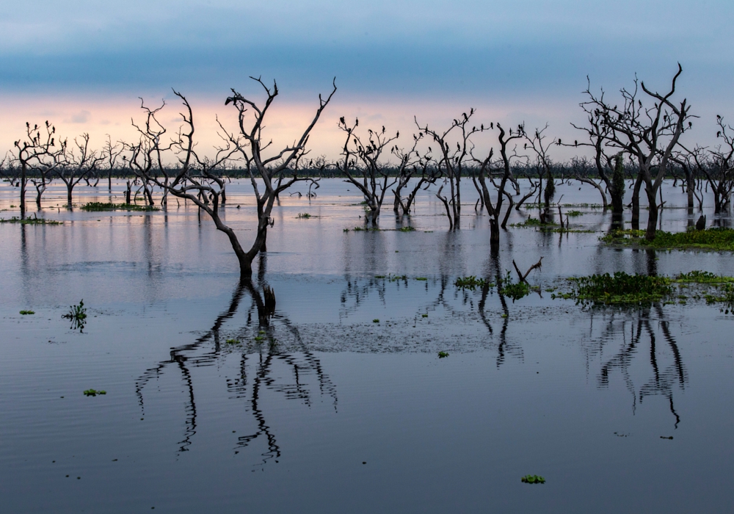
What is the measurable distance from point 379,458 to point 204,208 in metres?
12.8

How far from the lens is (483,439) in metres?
8.52

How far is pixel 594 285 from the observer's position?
60.3 feet

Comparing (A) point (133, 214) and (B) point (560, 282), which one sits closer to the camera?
(B) point (560, 282)

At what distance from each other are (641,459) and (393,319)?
779 centimetres

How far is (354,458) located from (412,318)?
756 cm

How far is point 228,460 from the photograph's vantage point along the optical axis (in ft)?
26.0

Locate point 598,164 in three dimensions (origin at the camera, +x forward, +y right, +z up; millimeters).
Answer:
(44562, 13779, 5525)

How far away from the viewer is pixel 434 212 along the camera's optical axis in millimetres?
62656

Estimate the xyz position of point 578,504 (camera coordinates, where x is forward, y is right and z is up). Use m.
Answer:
(6.98, 1.97, -2.30)

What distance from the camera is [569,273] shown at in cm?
2216

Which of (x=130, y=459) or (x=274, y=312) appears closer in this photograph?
(x=130, y=459)

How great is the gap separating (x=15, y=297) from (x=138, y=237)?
1824 centimetres

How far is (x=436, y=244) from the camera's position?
32.8m

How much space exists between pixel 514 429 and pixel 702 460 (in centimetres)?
202

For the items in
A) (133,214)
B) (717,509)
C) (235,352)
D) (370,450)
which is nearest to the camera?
(717,509)

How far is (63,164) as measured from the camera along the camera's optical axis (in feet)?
222

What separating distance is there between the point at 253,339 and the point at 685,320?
8.29m

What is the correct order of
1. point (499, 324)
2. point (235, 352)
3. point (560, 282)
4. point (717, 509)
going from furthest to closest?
1. point (560, 282)
2. point (499, 324)
3. point (235, 352)
4. point (717, 509)

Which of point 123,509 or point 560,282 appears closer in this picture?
point 123,509

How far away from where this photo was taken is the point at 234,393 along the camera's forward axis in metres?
10.1

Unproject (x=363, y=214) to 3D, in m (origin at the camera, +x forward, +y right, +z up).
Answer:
(56.62, -0.25, 3.19)

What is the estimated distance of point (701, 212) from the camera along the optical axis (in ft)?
171
